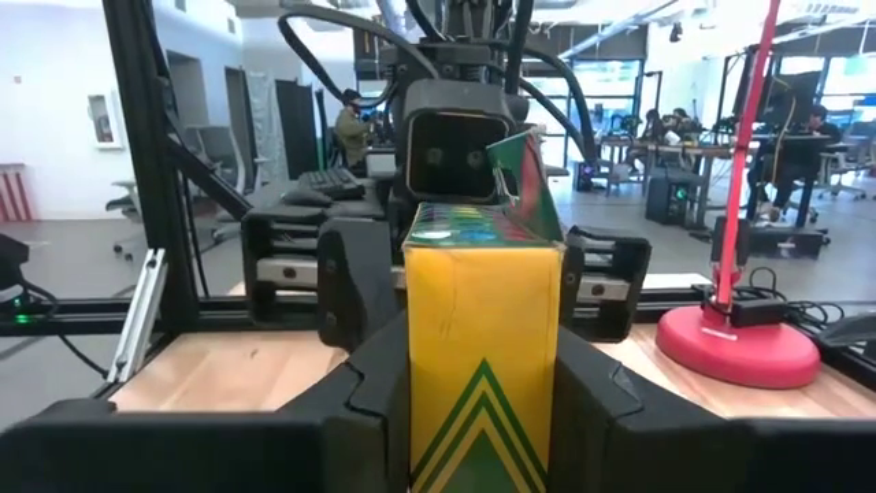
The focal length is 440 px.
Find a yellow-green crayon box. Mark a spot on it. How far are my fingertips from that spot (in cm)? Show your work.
Where the fingertips would meet: at (477, 325), depth ~ 10.9 cm
Yellow-green crayon box: at (482, 267), depth ~ 7.6 cm
Forward = object depth - fingertip depth = 7.6 - 10.9 = -3.3 cm
Right of the fingertips ~ -0.2 cm
Down from the fingertips ~ -1.5 cm
Total distance = sqrt(forward**2 + right**2 + down**2) = sqrt((-3.3)**2 + (-0.2)**2 + (-1.5)**2) = 3.6 cm
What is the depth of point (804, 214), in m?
3.698
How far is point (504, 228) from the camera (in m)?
0.094
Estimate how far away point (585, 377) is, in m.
0.070
